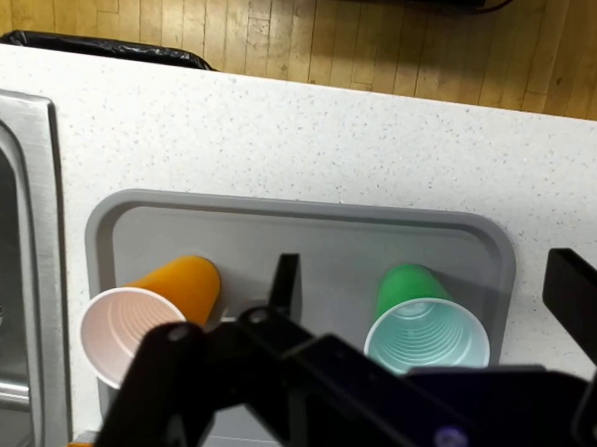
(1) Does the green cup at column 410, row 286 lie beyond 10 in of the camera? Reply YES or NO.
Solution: YES.
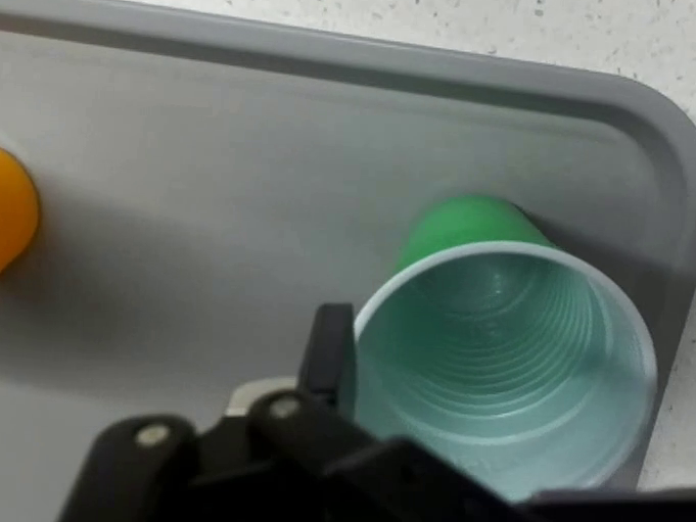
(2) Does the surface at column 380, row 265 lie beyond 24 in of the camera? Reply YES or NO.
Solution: NO.
